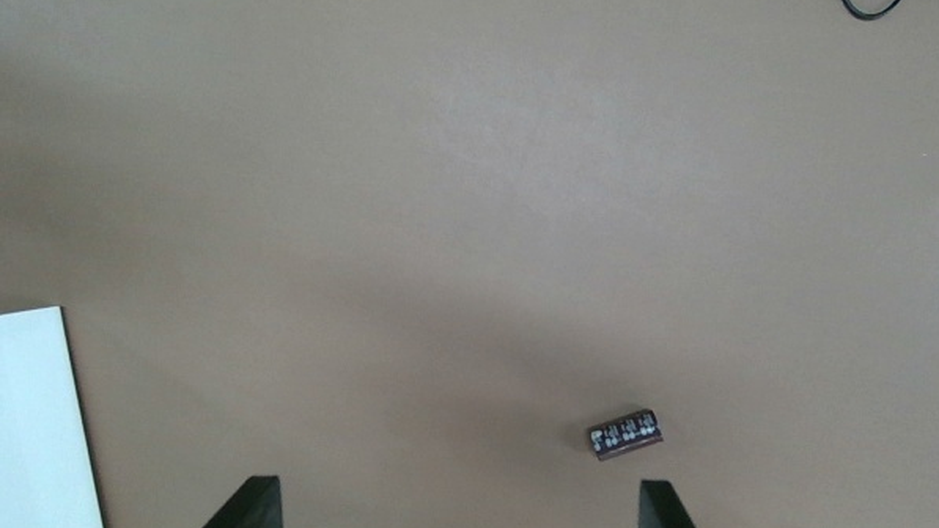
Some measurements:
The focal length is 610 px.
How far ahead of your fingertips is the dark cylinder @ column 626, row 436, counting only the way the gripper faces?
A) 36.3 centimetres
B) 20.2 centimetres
A

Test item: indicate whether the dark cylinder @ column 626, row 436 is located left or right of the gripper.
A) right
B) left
A

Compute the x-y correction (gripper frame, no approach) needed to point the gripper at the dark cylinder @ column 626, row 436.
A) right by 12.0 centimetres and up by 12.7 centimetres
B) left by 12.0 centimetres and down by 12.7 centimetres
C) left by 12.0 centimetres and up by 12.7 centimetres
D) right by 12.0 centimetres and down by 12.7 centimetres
D

